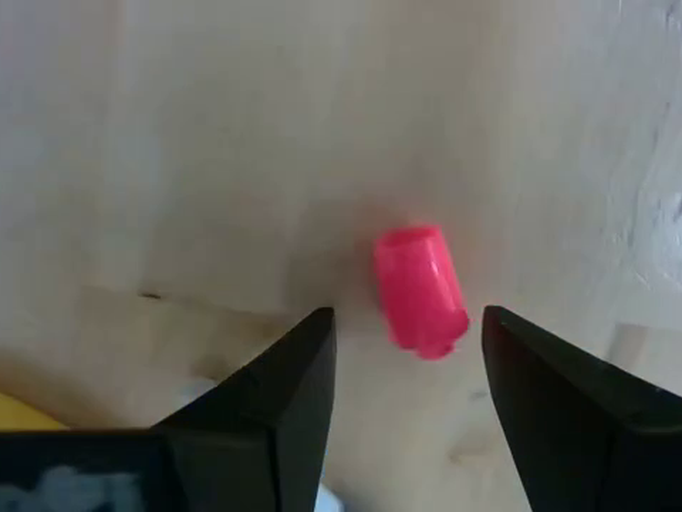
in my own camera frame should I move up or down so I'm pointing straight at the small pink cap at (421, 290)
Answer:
In the camera picture, the jaws need to travel toward the small pink cap at (421, 290) by going up.
